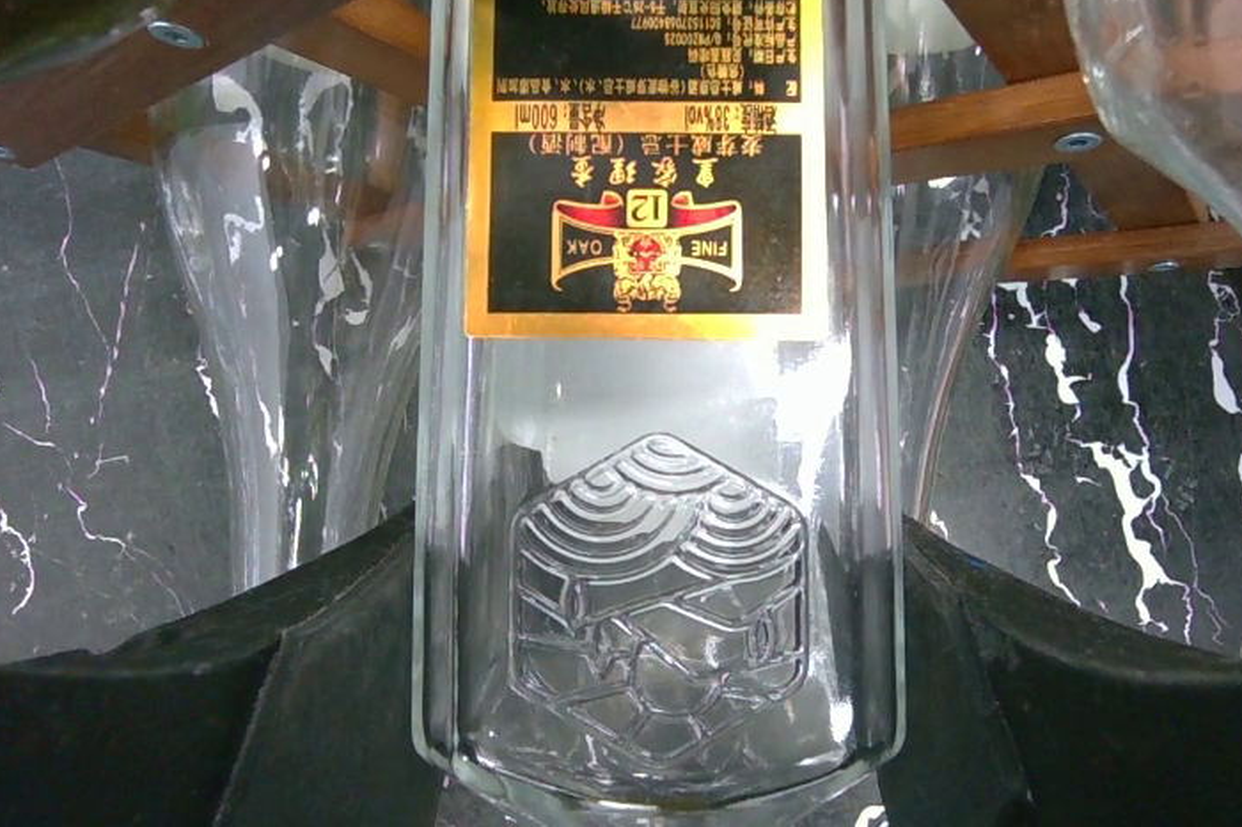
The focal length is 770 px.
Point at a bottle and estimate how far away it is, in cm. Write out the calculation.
Position in the image: (657, 561)
Edge pixels: (423, 401), (895, 401)
Apparent size = 895 - 423 = 472 px
Real size ≈ 6.4 cm
Distance from the camera = focal length · real size / apparent size = 770 · 6.4 / 472 = 10.4 cm
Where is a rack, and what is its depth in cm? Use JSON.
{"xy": [31, 116], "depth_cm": 15.5}
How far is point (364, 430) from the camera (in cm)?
24.8
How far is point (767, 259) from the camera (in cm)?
9.9
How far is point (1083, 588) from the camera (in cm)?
30.1
